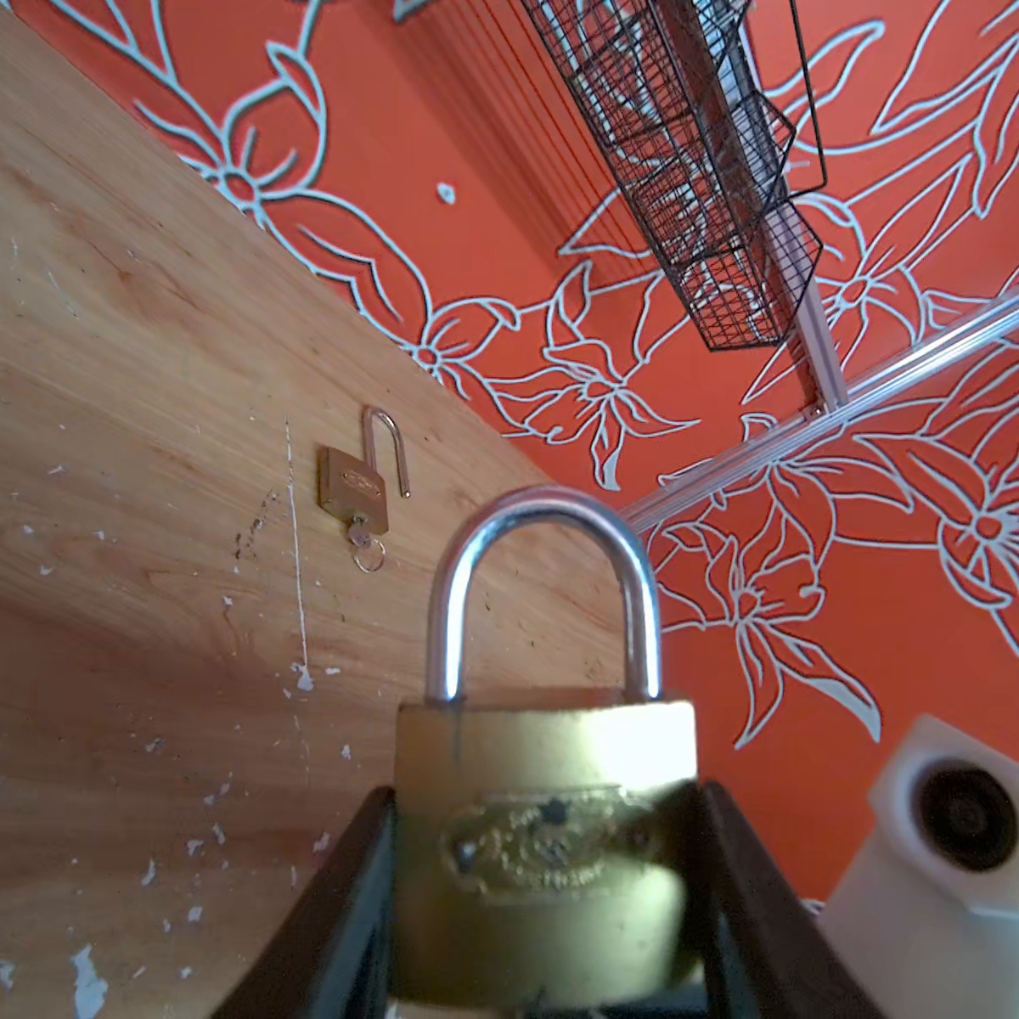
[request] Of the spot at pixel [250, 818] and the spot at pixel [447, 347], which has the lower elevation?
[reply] spot at pixel [250, 818]
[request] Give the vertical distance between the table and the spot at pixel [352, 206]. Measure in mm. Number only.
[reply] 57
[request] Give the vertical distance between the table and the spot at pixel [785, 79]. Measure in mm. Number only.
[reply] 425
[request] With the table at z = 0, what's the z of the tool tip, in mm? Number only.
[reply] 206
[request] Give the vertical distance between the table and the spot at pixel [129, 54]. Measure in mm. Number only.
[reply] 18
